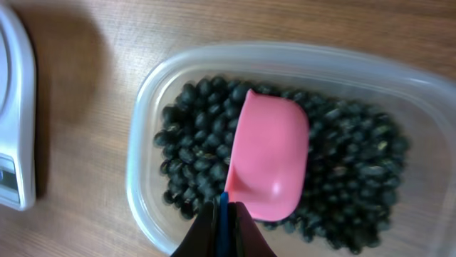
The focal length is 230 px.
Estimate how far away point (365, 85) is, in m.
0.16
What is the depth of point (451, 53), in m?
0.14
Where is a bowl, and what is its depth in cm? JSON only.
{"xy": [350, 75], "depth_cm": 15.9}
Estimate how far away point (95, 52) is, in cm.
21.8
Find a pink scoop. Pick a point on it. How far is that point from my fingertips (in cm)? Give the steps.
Where the fingertips would meet: pixel (225, 213), depth: about 9.5 cm
Pink scoop: pixel (266, 171), depth: about 12.0 cm
Forward = object depth - fingertip depth = 12.0 - 9.5 = 2.5 cm
Right of the fingertips: about 2.2 cm
Down from the fingertips: about -1.2 cm
Distance = sqrt(forward^2 + right^2 + down^2) = sqrt(2.5^2 + 2.2^2 + (-1.2)^2) = 3.5 cm
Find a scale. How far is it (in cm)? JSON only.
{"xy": [16, 52], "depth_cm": 21.8}
